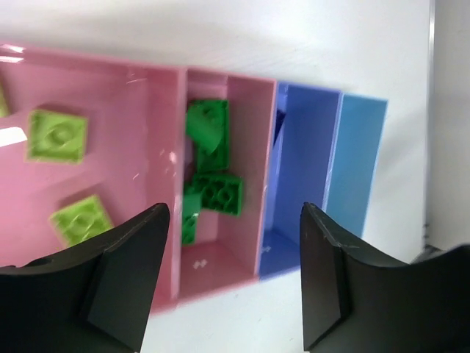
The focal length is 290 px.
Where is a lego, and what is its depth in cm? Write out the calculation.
Position in the image: (57, 134)
Endpoints: (55, 161), (59, 113)
Span in pixels = √((59 − 55)² + (161 − 113)²) = 48 px
Physical span ≈ 3.2 cm
Distance = focal length × physical span ÷ span in pixels = 290 × 3.2 ÷ 48 = 19.3 cm
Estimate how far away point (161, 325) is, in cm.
29.4
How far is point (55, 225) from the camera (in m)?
0.199
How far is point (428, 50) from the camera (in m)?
0.437
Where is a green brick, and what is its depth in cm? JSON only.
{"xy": [84, 220], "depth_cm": 21.0}
